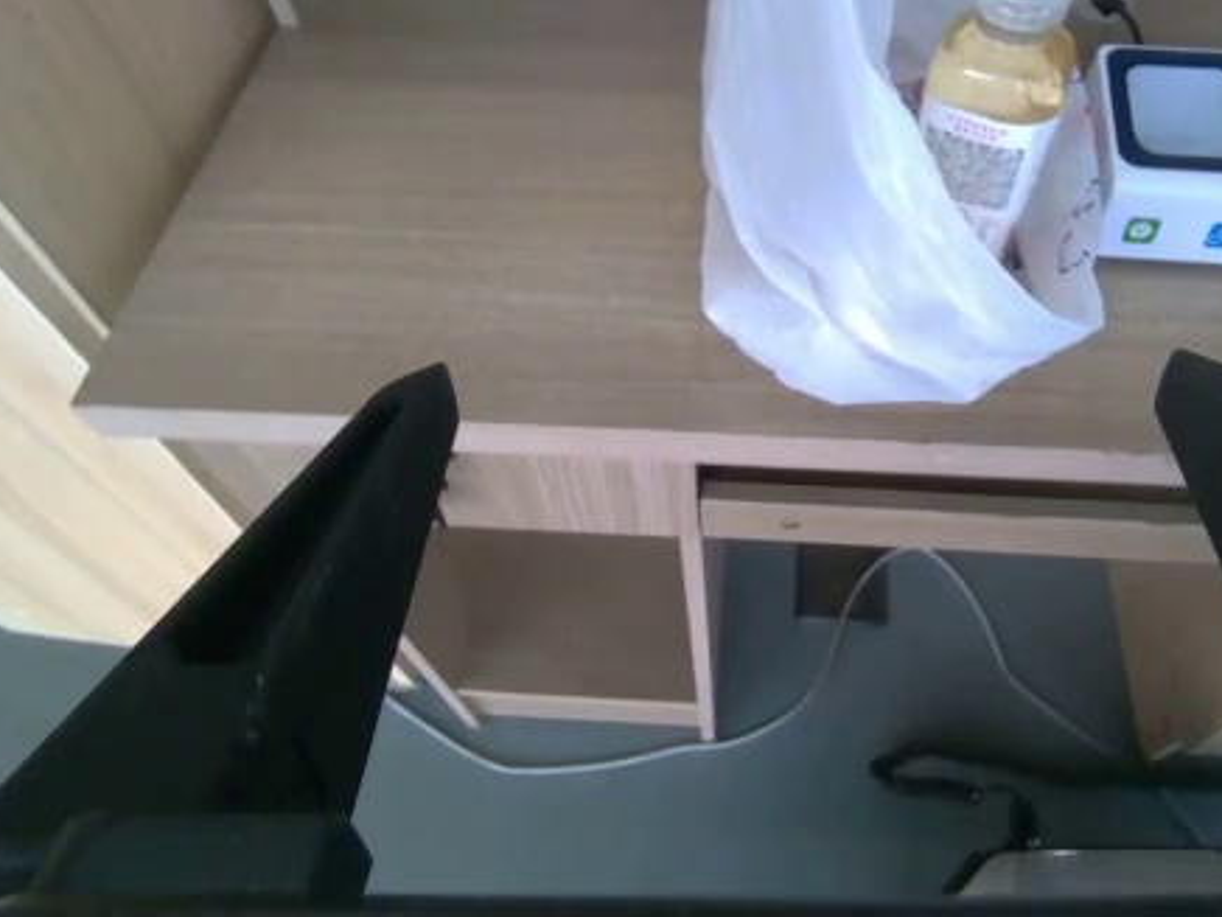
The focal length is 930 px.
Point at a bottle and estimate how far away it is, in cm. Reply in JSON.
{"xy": [1001, 71], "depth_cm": 38.3}
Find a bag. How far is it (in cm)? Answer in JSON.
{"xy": [864, 295], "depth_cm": 39.5}
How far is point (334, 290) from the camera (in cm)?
49.6
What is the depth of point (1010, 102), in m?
0.388
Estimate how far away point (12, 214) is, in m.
0.461
